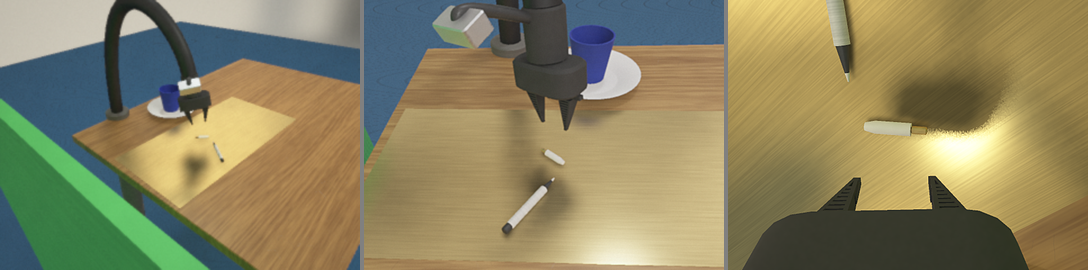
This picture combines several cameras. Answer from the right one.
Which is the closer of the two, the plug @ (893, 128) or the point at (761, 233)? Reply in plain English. I'd say the plug @ (893, 128).
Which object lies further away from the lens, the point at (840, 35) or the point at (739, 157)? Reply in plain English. The point at (739, 157) is further.
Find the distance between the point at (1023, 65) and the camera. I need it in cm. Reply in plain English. Maybe 19.6cm.
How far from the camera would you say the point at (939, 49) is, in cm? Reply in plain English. About 20.1cm from the camera.
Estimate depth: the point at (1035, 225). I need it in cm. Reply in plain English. 23.7cm, roughly.
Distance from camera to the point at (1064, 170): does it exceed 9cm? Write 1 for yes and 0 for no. 1
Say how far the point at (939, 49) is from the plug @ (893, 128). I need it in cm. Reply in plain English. Around 5.9cm, point to point.
